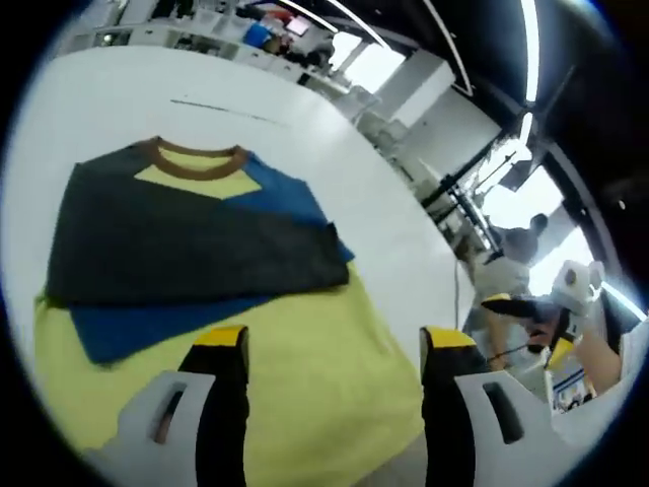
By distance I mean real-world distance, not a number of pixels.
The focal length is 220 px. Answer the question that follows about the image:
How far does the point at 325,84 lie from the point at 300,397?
10.306 ft

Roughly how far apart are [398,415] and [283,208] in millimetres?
276

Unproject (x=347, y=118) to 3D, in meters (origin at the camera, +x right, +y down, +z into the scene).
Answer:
(0.160, -1.378, 2.200)

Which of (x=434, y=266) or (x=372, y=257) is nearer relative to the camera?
(x=372, y=257)

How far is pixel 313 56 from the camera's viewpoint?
2.625m

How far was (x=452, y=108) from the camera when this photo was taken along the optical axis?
11.917ft

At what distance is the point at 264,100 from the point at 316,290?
0.519 m

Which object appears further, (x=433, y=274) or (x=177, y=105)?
(x=433, y=274)

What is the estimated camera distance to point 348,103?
6.998 ft

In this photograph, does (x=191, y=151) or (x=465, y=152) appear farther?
(x=465, y=152)

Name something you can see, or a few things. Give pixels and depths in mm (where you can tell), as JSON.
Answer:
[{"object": "white table", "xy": [122, 90]}, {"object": "garment", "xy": [203, 244], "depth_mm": 162}]

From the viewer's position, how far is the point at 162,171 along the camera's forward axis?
17.0 cm

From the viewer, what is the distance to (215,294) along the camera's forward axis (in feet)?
0.471

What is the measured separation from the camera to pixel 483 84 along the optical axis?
2543 mm

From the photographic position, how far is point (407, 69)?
10.519ft

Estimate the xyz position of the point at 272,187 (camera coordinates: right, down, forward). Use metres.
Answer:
(-0.080, -0.067, 0.269)

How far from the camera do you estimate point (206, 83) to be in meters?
0.357

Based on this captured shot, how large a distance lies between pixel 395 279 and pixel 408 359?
128 mm
